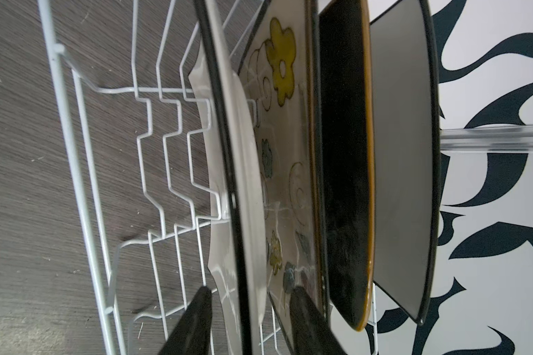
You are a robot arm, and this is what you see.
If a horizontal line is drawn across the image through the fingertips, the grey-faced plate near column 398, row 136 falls above it.
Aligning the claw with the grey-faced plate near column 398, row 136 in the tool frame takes 11.1 cm right and 2.9 cm up.
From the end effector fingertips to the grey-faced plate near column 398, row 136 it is 15.2 cm.
